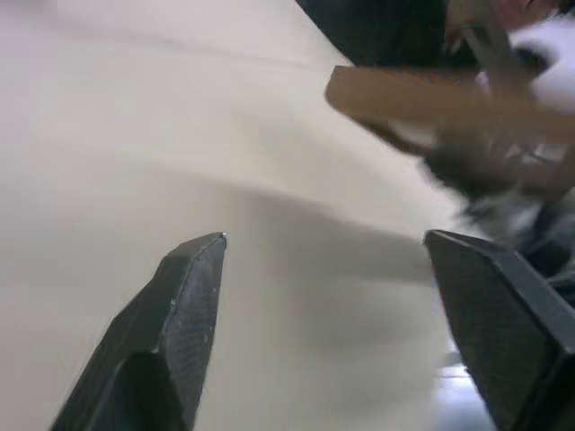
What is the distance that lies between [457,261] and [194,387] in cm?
6.5

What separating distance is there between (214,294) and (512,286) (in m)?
0.065

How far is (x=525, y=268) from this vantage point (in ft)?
0.226

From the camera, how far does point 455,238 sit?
0.288ft

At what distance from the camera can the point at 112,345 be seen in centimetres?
5.9

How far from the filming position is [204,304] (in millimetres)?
79

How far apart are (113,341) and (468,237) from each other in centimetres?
8.0

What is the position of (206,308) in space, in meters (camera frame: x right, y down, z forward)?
(-0.018, 0.021, 0.080)

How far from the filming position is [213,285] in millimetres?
88

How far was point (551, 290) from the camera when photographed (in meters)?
0.063

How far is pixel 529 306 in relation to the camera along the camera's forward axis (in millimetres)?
61

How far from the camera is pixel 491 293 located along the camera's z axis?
0.230 ft

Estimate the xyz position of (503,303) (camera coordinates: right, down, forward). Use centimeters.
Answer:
(4.1, 1.7, 6.7)

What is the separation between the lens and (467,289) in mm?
79

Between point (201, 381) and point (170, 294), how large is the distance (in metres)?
0.021

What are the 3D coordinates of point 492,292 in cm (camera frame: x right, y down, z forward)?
(4.1, 1.5, 7.0)
